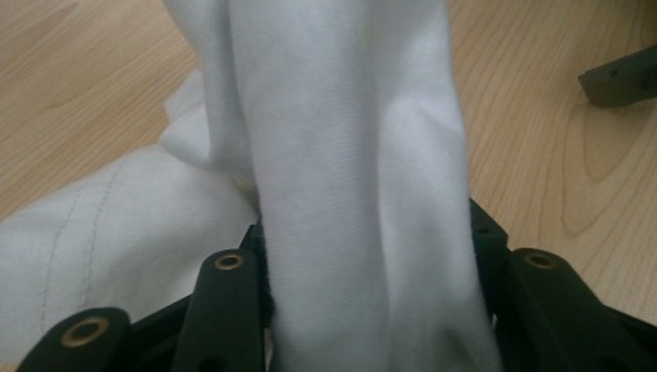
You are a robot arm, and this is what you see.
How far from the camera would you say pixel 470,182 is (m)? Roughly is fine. 0.14
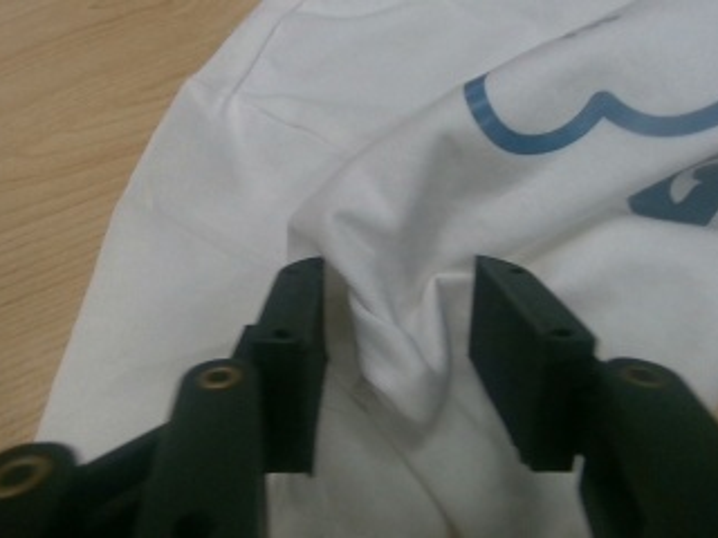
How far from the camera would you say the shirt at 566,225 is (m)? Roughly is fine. 0.10
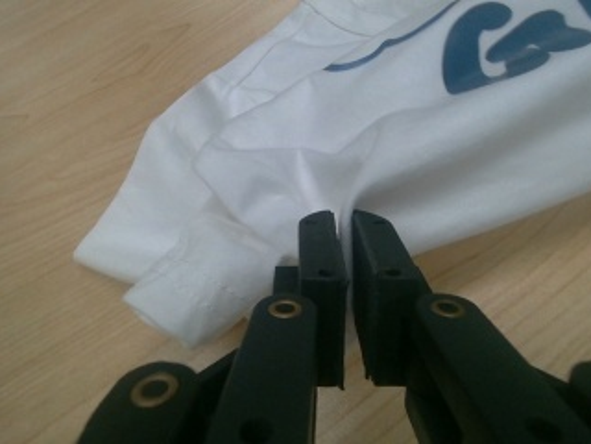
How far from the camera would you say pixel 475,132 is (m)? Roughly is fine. 0.11
